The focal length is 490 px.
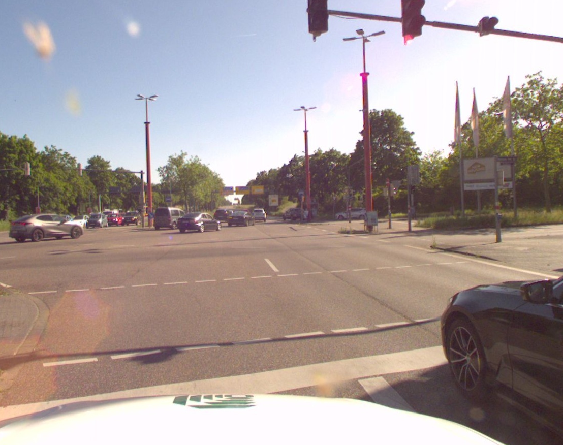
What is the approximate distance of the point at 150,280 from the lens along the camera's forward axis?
10935 millimetres

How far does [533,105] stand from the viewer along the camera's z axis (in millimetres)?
38854

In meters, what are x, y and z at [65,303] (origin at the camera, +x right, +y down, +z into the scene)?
(-3.78, 1.40, 8.13)

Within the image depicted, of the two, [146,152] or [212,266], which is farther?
[146,152]

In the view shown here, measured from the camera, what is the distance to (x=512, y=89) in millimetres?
36269

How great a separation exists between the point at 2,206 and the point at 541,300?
68.7 metres

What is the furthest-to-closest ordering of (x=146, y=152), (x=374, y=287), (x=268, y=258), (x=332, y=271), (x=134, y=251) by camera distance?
(x=146, y=152) > (x=134, y=251) > (x=268, y=258) > (x=332, y=271) > (x=374, y=287)

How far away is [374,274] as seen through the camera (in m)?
12.1

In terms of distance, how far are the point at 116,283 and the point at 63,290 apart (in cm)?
118

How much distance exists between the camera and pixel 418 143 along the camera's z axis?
6853 centimetres

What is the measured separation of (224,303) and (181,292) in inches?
58.5

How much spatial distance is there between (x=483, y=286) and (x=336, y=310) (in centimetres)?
369

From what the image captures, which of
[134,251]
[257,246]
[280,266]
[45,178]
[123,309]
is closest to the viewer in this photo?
[123,309]

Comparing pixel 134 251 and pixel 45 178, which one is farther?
pixel 45 178

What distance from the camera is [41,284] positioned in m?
10.3

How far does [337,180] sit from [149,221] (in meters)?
35.4

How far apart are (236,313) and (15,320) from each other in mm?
3269

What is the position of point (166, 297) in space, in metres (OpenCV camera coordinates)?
(-2.12, 1.34, 8.74)

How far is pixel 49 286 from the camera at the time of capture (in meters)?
10.1

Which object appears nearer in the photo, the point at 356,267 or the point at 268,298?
the point at 268,298

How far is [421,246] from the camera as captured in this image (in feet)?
64.6

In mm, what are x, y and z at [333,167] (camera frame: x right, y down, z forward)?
(7041, -7940, 73907)

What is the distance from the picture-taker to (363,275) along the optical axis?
1173 centimetres
